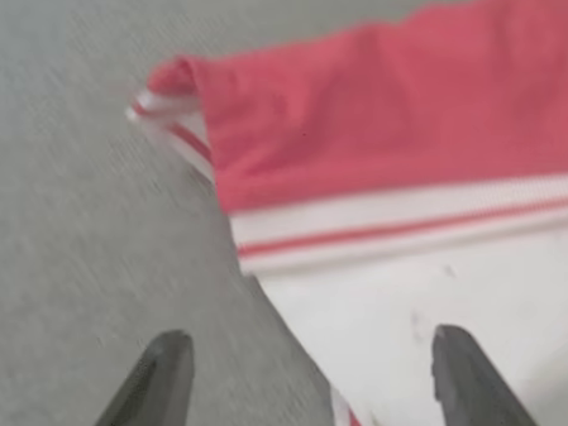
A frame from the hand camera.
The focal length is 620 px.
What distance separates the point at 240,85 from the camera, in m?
0.177m

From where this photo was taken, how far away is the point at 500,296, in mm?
159mm

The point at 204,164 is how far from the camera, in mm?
197mm

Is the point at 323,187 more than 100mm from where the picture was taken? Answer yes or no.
yes

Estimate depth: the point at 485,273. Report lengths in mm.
162mm

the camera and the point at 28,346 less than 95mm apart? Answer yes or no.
no

